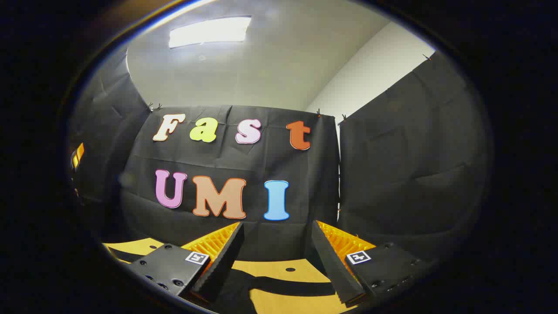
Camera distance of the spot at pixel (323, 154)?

~1003 millimetres

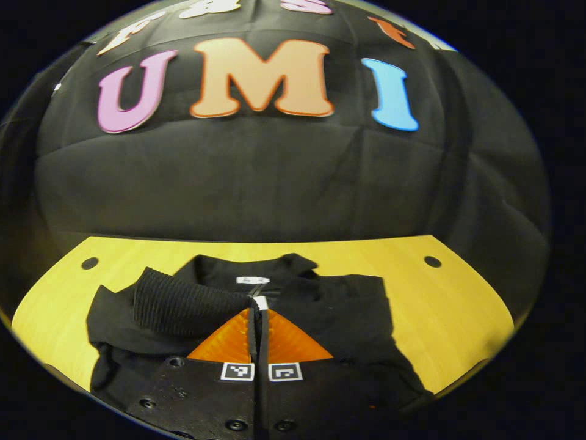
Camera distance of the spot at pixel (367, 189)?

~489 millimetres

